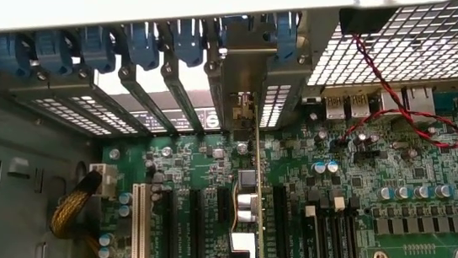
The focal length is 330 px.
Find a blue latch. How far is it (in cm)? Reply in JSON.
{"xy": [98, 54], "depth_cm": 14.4}
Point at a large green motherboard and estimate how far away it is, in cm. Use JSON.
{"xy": [399, 210], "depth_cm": 23.6}
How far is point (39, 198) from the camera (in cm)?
19.2
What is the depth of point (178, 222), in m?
0.24
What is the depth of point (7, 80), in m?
0.16
